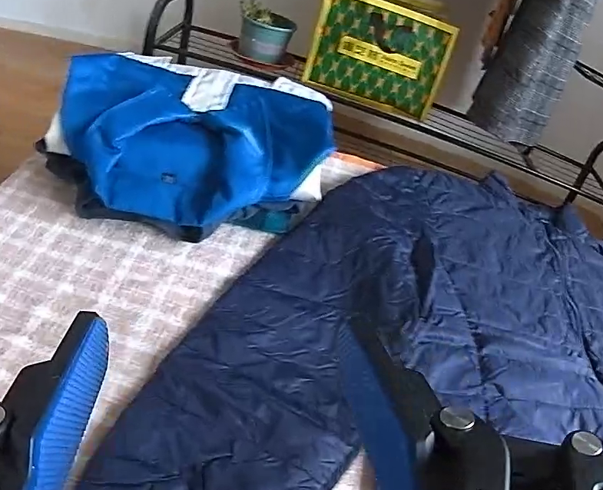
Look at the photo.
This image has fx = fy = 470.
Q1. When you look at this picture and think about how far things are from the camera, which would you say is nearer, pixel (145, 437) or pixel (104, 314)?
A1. pixel (145, 437)

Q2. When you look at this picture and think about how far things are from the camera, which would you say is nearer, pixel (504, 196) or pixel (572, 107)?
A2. pixel (504, 196)

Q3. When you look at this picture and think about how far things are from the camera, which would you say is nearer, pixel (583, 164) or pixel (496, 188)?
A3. pixel (496, 188)

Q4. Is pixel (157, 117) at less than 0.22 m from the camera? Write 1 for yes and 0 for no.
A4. 0

